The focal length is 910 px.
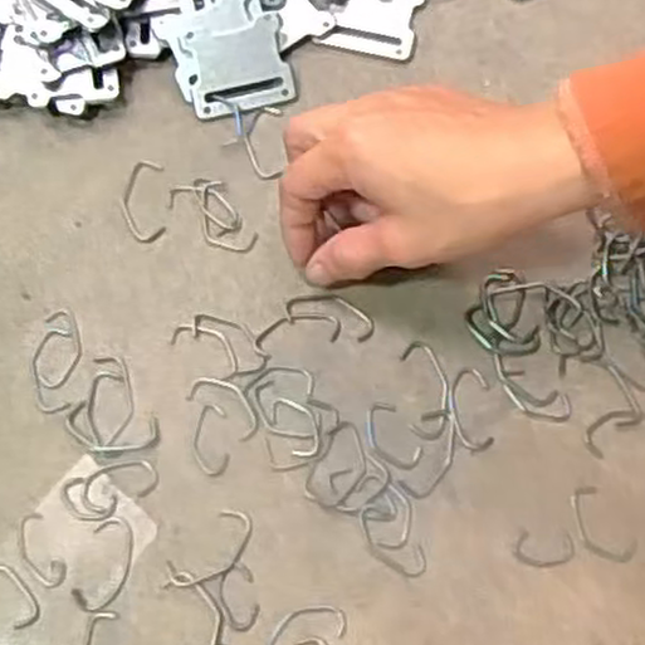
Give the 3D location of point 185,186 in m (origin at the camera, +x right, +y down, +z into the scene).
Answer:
(-0.065, -0.064, 0.424)

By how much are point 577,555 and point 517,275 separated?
12.0 cm

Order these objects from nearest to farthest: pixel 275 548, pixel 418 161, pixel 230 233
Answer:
1. pixel 418 161
2. pixel 275 548
3. pixel 230 233

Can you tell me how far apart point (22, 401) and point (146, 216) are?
10.2 centimetres

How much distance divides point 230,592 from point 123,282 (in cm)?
14.4

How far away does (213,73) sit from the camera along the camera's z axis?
1.422ft

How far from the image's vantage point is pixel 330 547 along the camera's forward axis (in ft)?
1.217

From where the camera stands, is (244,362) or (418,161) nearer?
(418,161)

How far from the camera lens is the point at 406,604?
36.5cm

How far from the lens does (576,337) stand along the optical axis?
40.3 centimetres

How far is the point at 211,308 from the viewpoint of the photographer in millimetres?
405

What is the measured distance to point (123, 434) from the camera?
0.384 meters

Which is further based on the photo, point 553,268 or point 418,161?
point 553,268

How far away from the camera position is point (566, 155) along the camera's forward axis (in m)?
0.316

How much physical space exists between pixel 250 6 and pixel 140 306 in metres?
0.158

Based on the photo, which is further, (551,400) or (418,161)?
(551,400)

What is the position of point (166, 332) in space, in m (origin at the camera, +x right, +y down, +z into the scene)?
(-0.069, 0.004, 0.400)

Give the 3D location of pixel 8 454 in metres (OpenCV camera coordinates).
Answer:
(-0.134, 0.056, 0.380)

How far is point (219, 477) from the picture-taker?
1.243ft

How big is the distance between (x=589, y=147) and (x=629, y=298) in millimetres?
118

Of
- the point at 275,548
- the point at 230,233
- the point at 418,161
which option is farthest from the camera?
the point at 230,233

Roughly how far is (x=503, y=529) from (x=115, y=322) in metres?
0.187

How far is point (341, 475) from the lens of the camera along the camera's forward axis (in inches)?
14.97
